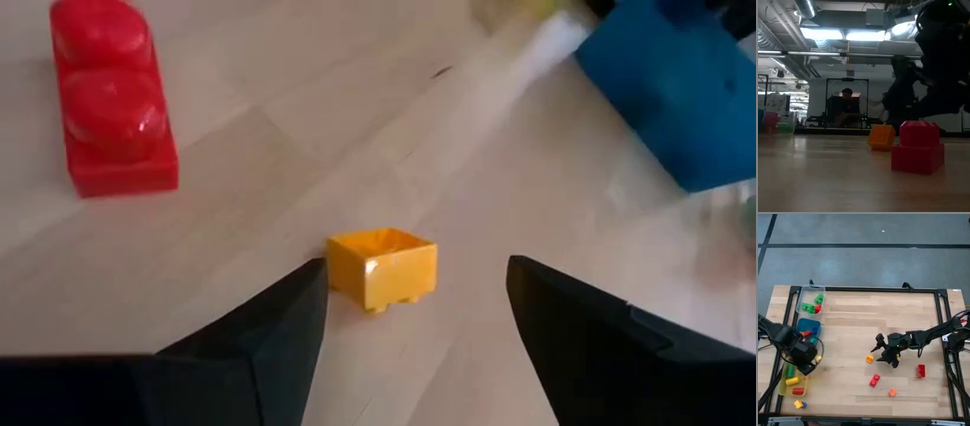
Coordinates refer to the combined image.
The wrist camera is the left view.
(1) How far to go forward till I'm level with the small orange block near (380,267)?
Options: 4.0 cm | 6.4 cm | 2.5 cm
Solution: 2.5 cm
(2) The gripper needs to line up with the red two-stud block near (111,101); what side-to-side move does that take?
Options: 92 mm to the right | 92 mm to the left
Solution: 92 mm to the left
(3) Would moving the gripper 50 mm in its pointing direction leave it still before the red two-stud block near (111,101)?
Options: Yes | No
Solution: No
